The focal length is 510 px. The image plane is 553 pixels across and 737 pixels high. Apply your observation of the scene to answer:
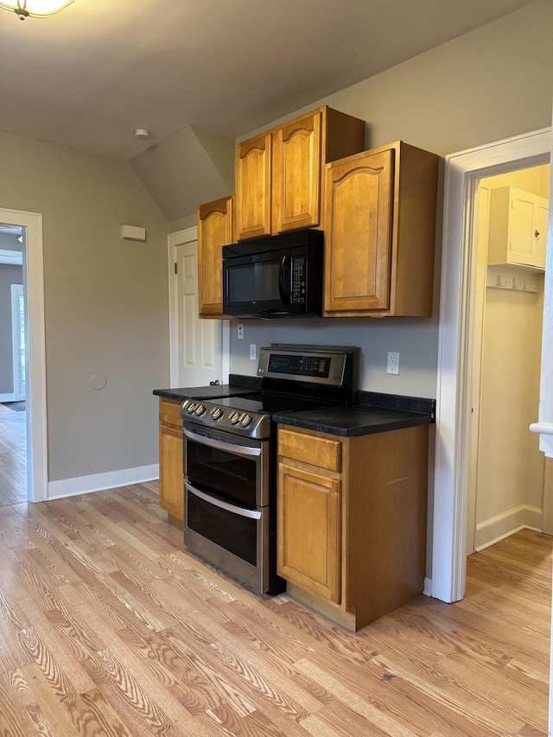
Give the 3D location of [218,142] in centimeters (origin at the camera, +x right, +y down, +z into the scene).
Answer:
(-41, -157, 354)

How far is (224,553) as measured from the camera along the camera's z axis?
2707 millimetres

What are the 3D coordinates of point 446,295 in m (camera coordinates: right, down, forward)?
(0.80, -0.34, 2.39)

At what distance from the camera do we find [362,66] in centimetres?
257

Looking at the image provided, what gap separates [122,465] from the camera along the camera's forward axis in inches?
169

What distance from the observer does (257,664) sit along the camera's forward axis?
198cm

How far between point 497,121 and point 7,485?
4.31 meters

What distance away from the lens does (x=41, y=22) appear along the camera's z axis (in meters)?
2.23

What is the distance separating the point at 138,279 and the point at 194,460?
203cm

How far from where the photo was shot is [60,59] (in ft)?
8.39

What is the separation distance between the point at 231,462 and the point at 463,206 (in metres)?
1.67

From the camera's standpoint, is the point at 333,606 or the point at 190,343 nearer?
the point at 333,606

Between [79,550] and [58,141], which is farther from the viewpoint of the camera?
[58,141]

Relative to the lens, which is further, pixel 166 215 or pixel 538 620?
pixel 166 215

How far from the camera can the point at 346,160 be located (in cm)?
240

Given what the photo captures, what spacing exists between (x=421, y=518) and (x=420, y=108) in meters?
1.99

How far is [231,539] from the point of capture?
2.65 meters

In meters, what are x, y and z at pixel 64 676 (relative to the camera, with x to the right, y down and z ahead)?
(-0.80, 1.16, 1.91)

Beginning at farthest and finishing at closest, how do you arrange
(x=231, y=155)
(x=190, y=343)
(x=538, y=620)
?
(x=190, y=343) > (x=231, y=155) > (x=538, y=620)

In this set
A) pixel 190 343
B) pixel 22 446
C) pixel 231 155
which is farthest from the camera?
pixel 22 446

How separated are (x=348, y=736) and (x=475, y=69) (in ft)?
8.70

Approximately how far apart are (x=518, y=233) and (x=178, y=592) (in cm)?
272

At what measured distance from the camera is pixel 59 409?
3.94 m
